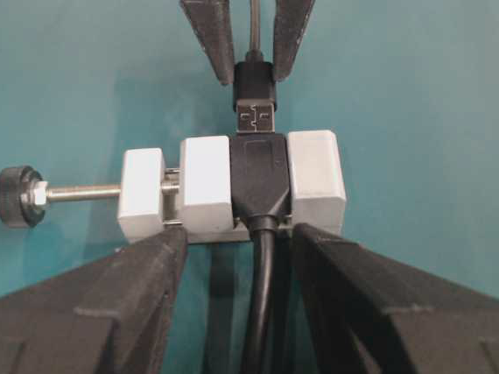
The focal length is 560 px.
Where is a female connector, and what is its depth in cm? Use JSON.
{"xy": [258, 174], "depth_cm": 14.3}
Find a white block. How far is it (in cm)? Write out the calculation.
Location: (207, 184)
Edges: (178, 186), (230, 183)
Size in pixels = sqrt((230 - 178)**2 + (186 - 183)**2) = 52 px
True size ~ 1.3 cm
Depth = focal length * true size / size in pixels = 560 * 1.3 / 52 = 14.0 cm
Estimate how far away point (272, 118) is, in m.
0.162
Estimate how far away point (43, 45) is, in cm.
21.5
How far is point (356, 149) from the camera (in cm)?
17.3
